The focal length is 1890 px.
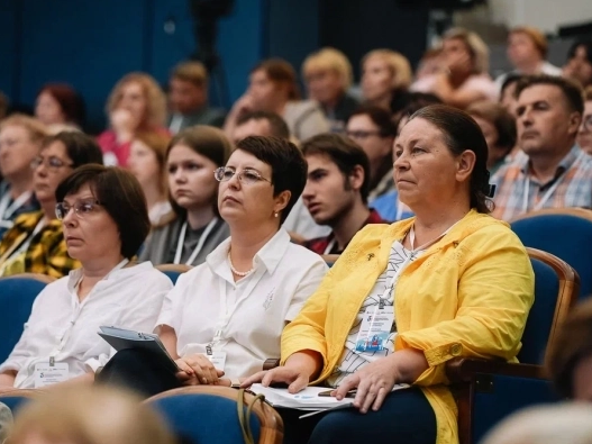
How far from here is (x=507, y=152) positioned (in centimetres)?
801

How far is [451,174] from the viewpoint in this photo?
5196 mm

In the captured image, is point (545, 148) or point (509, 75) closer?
point (545, 148)

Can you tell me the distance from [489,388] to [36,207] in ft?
14.2

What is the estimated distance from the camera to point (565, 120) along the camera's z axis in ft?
23.3

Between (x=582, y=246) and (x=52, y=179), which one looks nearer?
(x=582, y=246)

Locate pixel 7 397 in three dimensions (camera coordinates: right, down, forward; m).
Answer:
(-0.77, 0.47, 5.02)

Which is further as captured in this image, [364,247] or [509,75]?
[509,75]

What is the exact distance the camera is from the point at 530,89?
7.35 meters

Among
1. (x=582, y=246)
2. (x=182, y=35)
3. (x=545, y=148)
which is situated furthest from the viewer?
(x=182, y=35)

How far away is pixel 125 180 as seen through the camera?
622cm

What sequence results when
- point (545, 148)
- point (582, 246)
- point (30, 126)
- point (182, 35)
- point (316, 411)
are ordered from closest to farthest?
point (316, 411), point (582, 246), point (545, 148), point (30, 126), point (182, 35)

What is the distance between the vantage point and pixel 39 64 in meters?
15.4

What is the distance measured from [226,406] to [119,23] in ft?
35.4

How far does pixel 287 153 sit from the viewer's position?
5.86 meters

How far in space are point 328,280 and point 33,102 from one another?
10.4 meters

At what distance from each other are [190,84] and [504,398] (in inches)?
301

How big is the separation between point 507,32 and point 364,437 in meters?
10.0

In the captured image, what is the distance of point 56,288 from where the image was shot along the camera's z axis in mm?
6222

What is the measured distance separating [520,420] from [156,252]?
5.45 meters

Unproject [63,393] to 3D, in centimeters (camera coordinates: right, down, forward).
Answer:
(-24, 18, 195)

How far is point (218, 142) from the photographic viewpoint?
7173 millimetres

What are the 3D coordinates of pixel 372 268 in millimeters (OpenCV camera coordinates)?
(211, 127, 5223)
